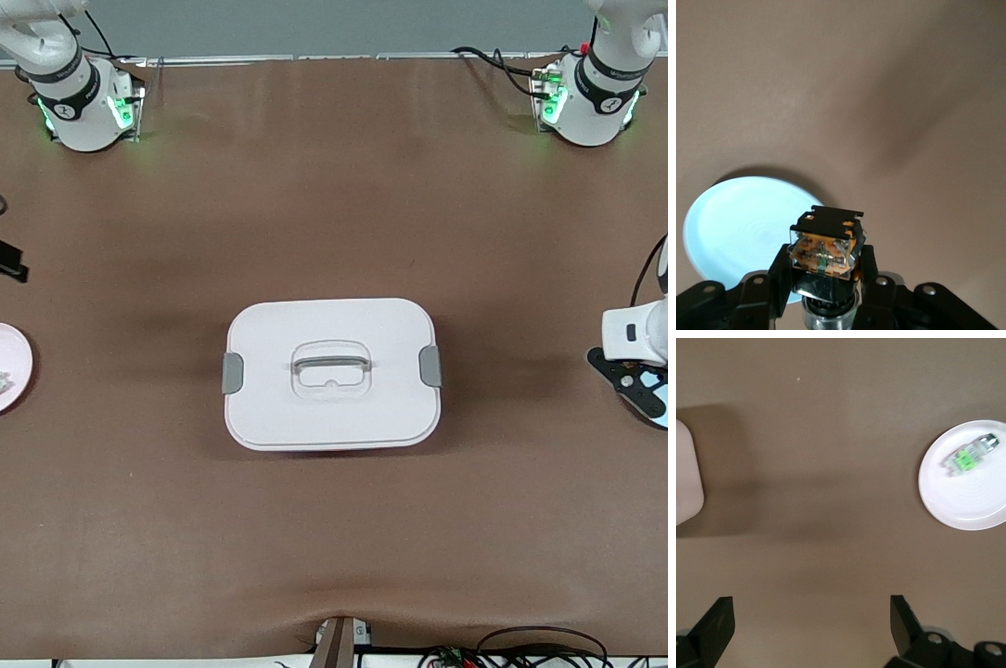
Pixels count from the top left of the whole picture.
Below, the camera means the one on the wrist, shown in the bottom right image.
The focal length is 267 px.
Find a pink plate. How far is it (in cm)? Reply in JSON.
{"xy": [1000, 504], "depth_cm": 45.7}
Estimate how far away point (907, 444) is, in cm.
46.0
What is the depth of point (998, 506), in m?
0.458
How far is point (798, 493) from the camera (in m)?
0.508
